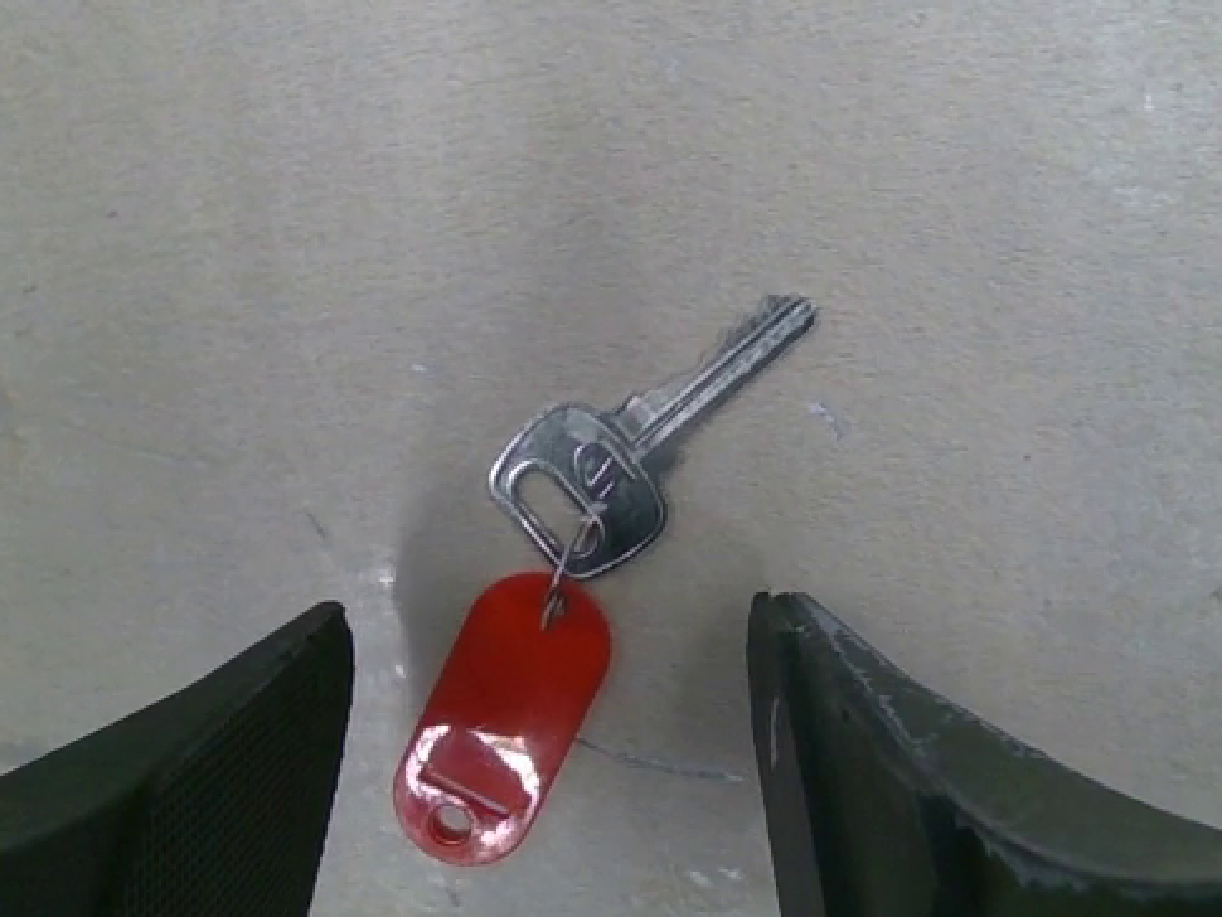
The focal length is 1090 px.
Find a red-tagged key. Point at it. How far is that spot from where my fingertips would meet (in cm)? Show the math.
Where the fingertips would meet: at (567, 618), depth: about 14.8 cm
Red-tagged key: at (522, 673), depth: about 16.0 cm
Ahead = object depth - fingertip depth = 16.0 - 14.8 = 1.2 cm
Right of the fingertips: about -0.7 cm
Down from the fingertips: about 1.0 cm
Total distance = sqrt(ahead^2 + right^2 + down^2) = sqrt(1.2^2 + (-0.7)^2 + 1.0^2) = 1.7 cm
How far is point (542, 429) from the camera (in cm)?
16.0
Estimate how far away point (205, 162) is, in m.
0.160
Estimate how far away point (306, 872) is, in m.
0.117
